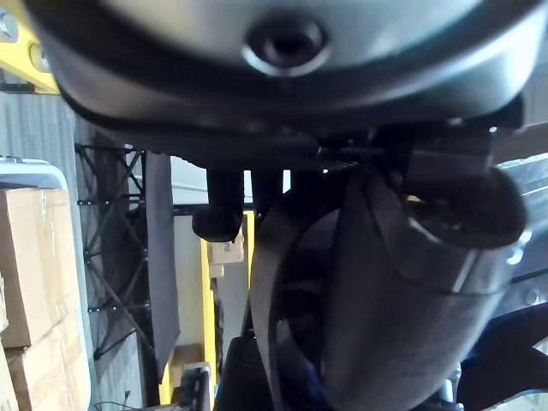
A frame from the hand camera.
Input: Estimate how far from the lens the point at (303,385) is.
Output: Depth: 96 mm.
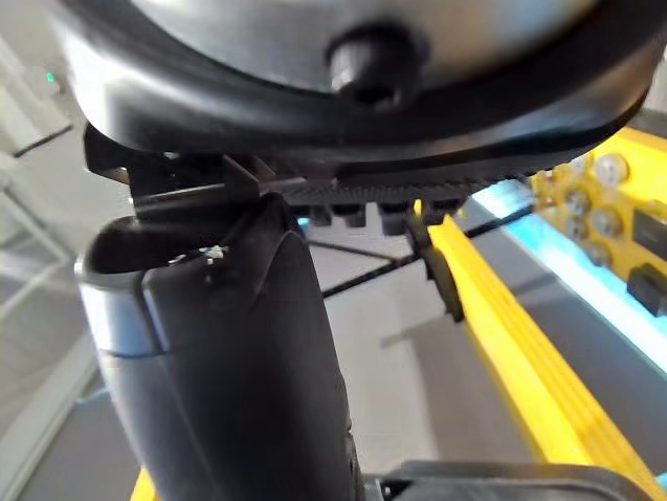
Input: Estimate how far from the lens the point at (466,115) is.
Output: Depth: 53 mm.
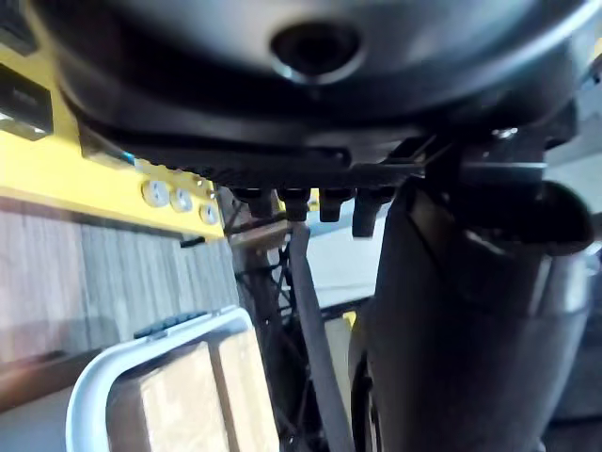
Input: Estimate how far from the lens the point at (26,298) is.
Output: Depth: 719 mm.
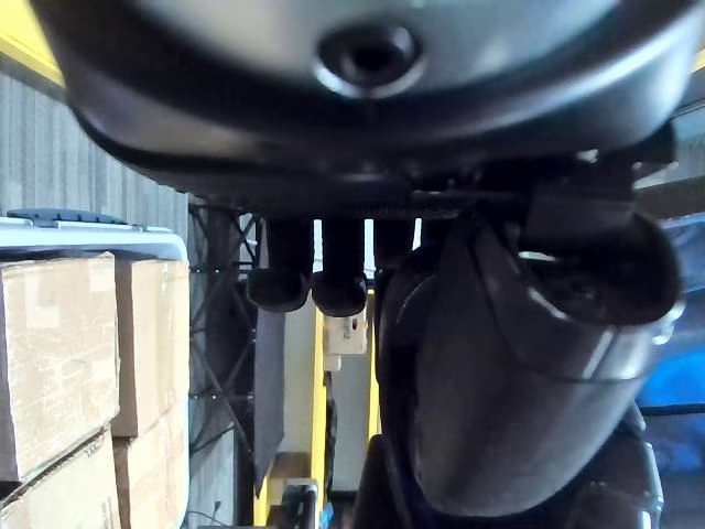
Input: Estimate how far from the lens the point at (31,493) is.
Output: Depth: 329 mm.
